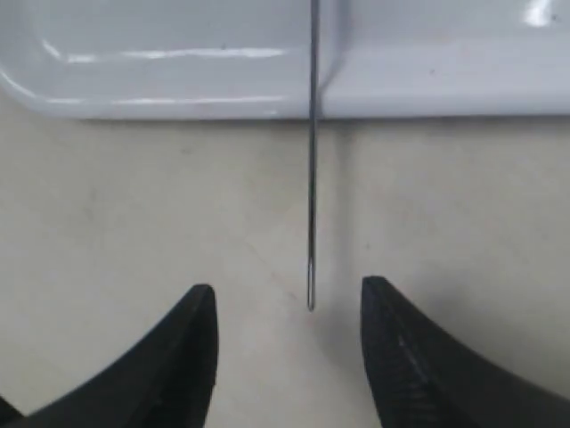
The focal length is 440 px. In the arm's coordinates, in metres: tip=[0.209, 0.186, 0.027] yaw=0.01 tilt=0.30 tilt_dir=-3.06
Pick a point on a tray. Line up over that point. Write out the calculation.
Tray: pixel (178, 79)
Where the gripper would land: (318, 255)
Error right in the picture ≈ -0.047 m
Error up in the picture ≈ 0.057 m
Picture right, in the arm's axes = (cos(yaw), sin(yaw)) = (cos(0.01), sin(0.01)) = (1.000, 0.010)
Picture up, in the arm's axes = (-sin(yaw), cos(yaw)) = (-0.010, 1.000)
Move = error right · picture right + error up · picture up = -0.047 · (1.000, 0.010) + 0.057 · (-0.010, 1.000) = (-0.048, 0.057) m
Goal = tip + move = (0.209, 0.186) + (-0.048, 0.057) = (0.161, 0.243) m
Length of the move = √((-0.048)² + 0.057²) = 0.075 m
Lined up already (within 0.02 m)? 0.075 ≥ 0.02, so no
